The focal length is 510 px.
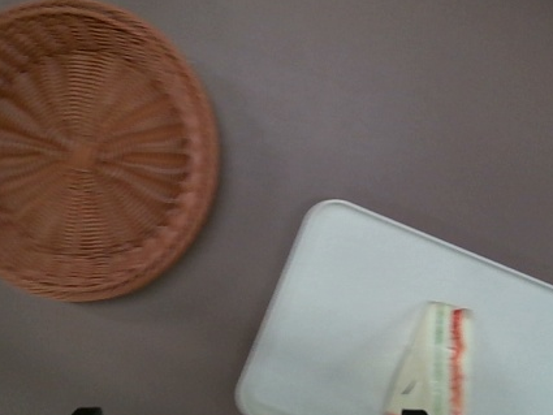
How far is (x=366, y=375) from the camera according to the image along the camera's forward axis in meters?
0.55

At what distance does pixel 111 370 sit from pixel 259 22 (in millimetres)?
414

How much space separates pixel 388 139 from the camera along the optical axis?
21.49 inches

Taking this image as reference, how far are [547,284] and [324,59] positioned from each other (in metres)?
0.34

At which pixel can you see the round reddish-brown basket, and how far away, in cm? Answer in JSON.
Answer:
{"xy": [68, 148], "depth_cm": 54.9}

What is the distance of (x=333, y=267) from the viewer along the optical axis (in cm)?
54.7

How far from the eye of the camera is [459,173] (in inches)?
21.37

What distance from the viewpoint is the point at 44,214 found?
21.69 inches

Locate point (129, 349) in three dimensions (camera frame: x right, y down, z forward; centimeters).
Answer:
(-16.6, 16.0, 56.2)

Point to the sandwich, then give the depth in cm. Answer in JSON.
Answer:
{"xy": [436, 370], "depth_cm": 54.4}

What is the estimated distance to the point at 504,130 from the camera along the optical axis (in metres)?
0.54

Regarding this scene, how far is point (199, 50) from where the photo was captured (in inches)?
21.76

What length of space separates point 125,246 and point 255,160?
167mm

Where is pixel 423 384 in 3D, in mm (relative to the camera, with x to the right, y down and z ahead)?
(165, 199, 545)

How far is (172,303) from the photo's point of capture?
55.8cm

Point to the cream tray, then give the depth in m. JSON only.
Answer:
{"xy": [328, 325], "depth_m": 0.549}

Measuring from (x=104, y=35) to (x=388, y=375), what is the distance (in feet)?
1.52
